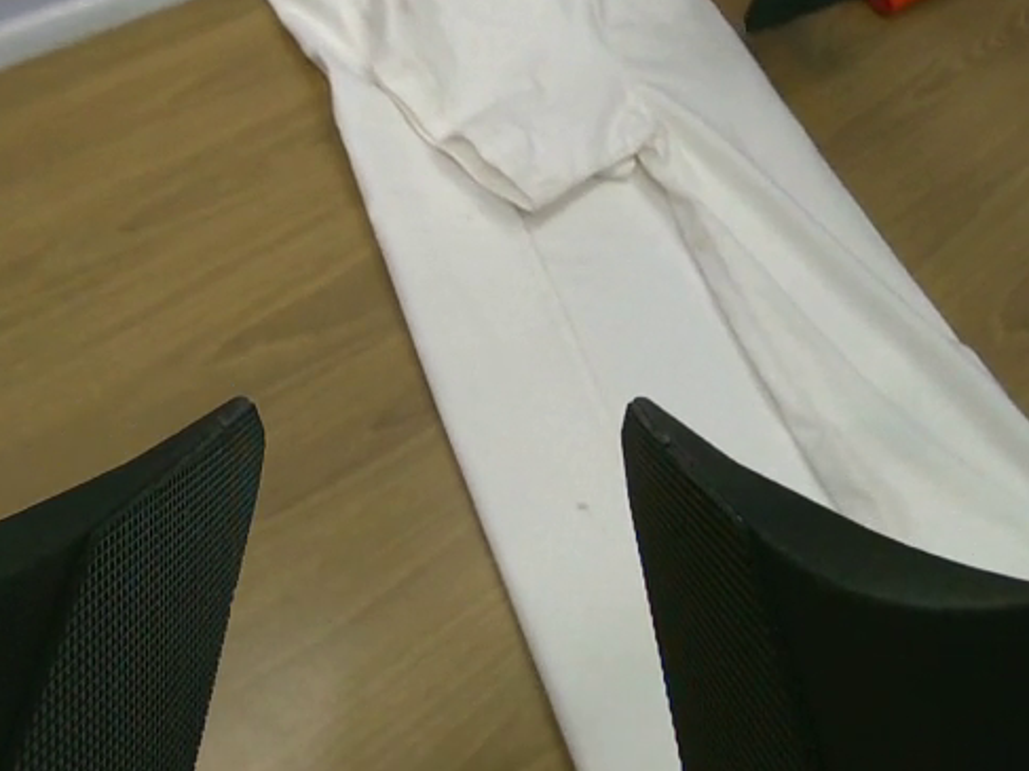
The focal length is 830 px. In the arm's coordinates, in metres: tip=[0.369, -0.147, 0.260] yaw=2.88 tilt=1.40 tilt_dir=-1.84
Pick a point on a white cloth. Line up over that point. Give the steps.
White cloth: at (609, 218)
Spot straight below the gripper: (411, 635)
Error right in the image ~ 0.102 m
Error up in the image ~ 0.221 m
Image right, in the arm's axes = (cos(yaw), sin(yaw)) = (cos(2.88), sin(2.88)) = (-0.966, 0.259)
Image up, in the arm's axes = (-sin(yaw), cos(yaw)) = (-0.259, -0.966)
Move = error right * image right + error up * image up = 0.102 * (-0.966, 0.259) + 0.221 * (-0.259, -0.966) = (-0.156, -0.187) m
New position = tip + move = (0.369, -0.147) + (-0.156, -0.187) = (0.213, -0.334) m
Distance to move = sqrt((-0.156)**2 + (-0.187)**2) = 0.244 m
Lined up already (within 0.02 m)? 0.244 >= 0.02, so no
